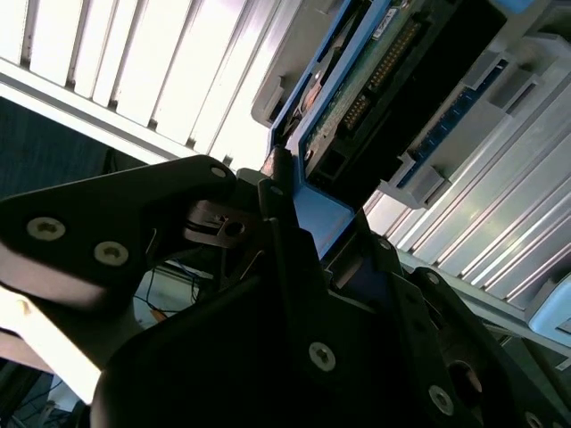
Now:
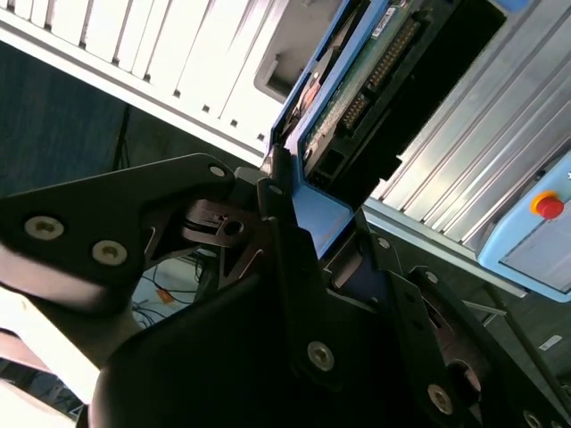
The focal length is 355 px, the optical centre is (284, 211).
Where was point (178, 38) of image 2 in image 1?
[152, 55]
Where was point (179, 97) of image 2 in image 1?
[155, 129]
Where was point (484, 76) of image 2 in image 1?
[554, 103]
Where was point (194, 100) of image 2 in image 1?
[175, 133]
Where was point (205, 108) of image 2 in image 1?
[190, 142]
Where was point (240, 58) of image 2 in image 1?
[234, 80]
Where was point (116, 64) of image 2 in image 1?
[72, 88]
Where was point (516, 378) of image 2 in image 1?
on the gripper
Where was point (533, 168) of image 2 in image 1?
out of view
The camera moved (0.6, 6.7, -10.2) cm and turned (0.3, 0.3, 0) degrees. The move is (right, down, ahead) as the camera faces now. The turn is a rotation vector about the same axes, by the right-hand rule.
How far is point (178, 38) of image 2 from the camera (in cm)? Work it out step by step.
In image 1: (152, 55)
Lens distortion: small
Without the rotation = (152, 55) rotated by (-0.3, -0.3, 0) degrees = (150, 57)
Disparity in x = 150 - 178 = -28 px
Pixels from centre = 150 - 284 = -134 px
Depth = (focal length * move right - pixels from centre * move ahead) / disparity = (355 * 0.6 - (-134) * (-10.2)) / (-28) = (213 - 1366.8) / (-28) = -1153.8 / (-28) = 41.2 cm
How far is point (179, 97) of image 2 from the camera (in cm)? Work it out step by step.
In image 1: (155, 129)
Lens distortion: small
Without the rotation = (155, 129) rotated by (-0.3, -0.3, 0) degrees = (153, 131)
Disparity in y = 131 - 97 = 34 px
Pixels from centre = 131 - 211 = -80 px
Depth = (focal length * move down - pixels from centre * move ahead) / disparity = (355 * 6.7 - (-80) * (-10.2)) / 34 = (2378.5 - 816) / 34 = 1562.5 / 34 = 46.0 cm
